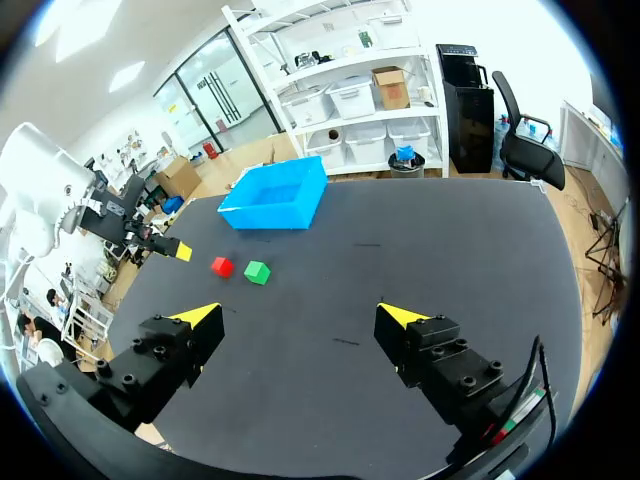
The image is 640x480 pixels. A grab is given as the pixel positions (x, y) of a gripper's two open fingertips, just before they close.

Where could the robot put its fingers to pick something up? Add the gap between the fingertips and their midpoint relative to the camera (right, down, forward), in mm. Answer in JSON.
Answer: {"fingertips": [[257, 295], [263, 257]], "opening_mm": 83, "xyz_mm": [-87, 75, 374]}

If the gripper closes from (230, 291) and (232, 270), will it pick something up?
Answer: No

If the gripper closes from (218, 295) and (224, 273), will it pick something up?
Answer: No

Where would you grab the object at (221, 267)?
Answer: [[216, 278], [233, 258]]

